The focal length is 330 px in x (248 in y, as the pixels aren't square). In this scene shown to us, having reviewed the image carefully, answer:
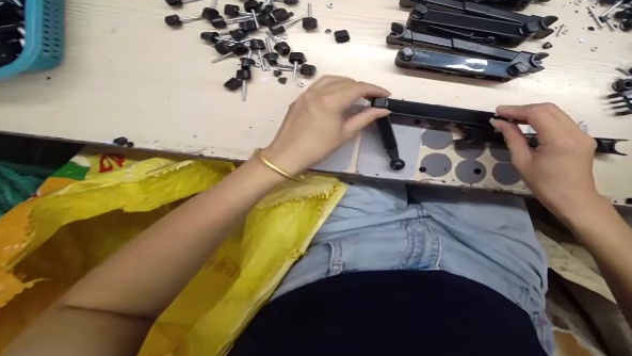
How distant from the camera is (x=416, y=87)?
33.7 centimetres

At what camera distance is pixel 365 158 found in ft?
1.207

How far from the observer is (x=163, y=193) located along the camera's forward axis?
1.368 ft

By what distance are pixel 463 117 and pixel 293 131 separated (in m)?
0.193

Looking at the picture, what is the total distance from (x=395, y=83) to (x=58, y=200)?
1.243ft

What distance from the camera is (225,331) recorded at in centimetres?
39.8

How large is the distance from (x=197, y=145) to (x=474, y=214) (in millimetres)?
352

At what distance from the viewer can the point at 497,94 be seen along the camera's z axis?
0.327m

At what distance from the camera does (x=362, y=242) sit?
37.0cm

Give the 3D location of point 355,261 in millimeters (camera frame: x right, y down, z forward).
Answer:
(42, 100, 356)

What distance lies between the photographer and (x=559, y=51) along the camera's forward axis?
0.304m

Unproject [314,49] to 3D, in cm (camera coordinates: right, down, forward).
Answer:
(-0.4, -18.9, 34.9)

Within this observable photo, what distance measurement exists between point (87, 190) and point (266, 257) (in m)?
0.201

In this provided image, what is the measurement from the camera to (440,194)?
1.480 feet

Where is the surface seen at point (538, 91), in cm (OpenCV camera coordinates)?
(24.7, -12.1, 31.9)

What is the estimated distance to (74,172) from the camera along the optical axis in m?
0.483

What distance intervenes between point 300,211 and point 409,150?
15.2 cm
